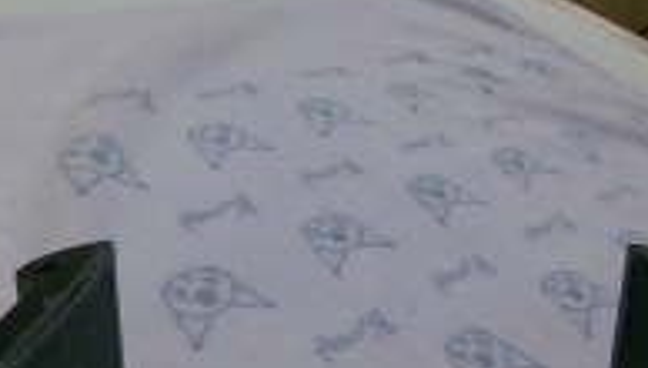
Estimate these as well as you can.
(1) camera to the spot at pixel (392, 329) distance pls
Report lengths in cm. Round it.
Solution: The depth is 20 cm.
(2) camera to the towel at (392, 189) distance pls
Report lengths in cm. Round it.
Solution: The depth is 27 cm.
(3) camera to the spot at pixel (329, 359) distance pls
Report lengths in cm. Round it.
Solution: The depth is 19 cm.
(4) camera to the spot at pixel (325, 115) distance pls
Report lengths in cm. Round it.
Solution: The depth is 30 cm.
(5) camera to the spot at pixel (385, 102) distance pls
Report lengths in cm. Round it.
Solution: The depth is 33 cm.
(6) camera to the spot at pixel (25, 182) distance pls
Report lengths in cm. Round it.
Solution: The depth is 22 cm.
